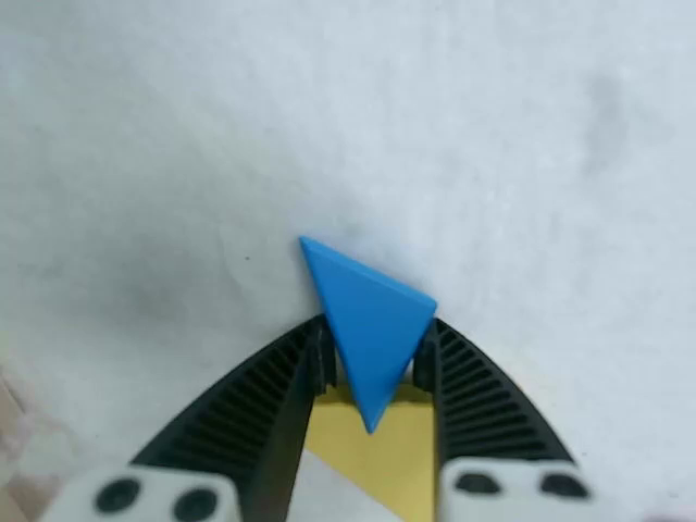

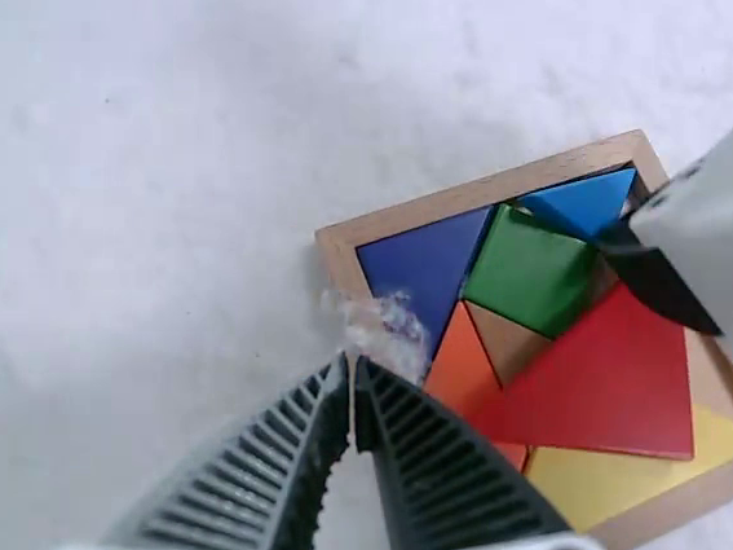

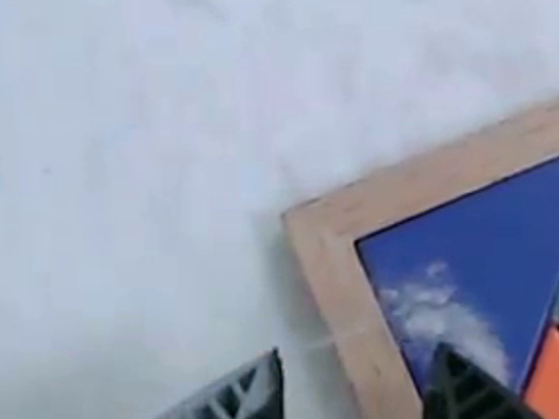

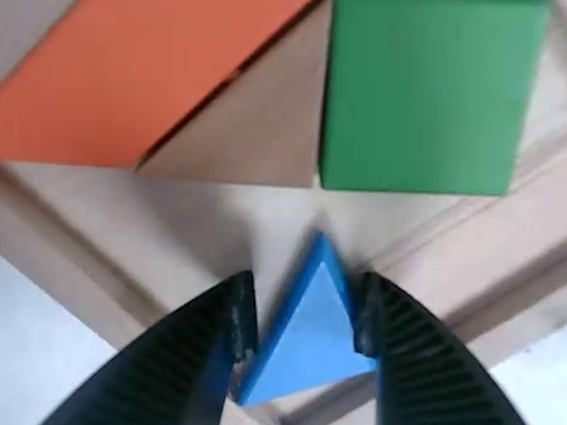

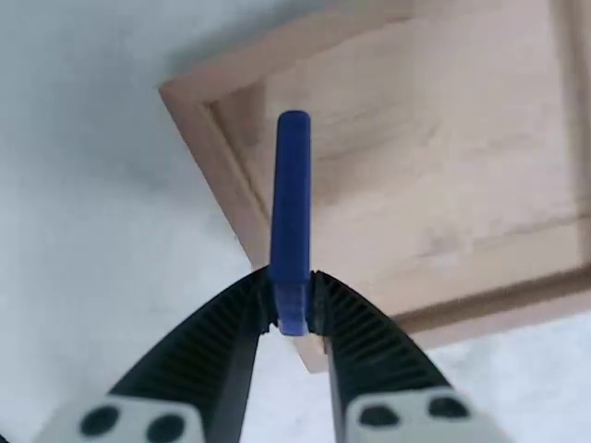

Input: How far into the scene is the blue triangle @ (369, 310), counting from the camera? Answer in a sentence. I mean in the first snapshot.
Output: The estimated depth of the blue triangle @ (369, 310) from the camera is 11.3 cm.
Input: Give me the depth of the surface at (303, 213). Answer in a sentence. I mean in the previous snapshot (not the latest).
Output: Seen from the camera, the surface at (303, 213) lies at a depth of 11.0 cm.
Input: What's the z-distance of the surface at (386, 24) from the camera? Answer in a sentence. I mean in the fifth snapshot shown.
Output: The distance between the camera and the surface at (386, 24) comes out to 12.0 cm.
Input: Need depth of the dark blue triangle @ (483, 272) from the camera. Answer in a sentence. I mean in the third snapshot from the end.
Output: Along the camera's viewing axis, the dark blue triangle @ (483, 272) is 14.7 cm out.
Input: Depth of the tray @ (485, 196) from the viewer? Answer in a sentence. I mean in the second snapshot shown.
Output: The range from the camera to the tray @ (485, 196) is 18.9 cm.
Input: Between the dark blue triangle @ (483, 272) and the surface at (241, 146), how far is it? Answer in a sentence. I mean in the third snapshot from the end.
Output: A string stretched from the surface at (241, 146) to the dark blue triangle @ (483, 272) would measure 5.0 cm.
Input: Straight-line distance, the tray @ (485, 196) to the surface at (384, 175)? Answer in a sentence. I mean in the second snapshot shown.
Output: From the tray @ (485, 196) to the surface at (384, 175) it is 3.4 cm.
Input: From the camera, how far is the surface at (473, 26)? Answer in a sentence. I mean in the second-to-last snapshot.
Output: The scene depth at the surface at (473, 26) is 8.7 cm.
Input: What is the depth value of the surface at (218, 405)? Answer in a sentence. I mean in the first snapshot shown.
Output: The picture puts the surface at (218, 405) at a depth of 9.4 cm.
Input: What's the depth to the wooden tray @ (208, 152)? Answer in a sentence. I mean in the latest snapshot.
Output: Judging by eye, the wooden tray @ (208, 152) is 13.7 cm from the camera.
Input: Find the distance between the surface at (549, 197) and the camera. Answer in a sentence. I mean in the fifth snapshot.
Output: From where the picture was taken, the surface at (549, 197) is about 14.3 cm away.
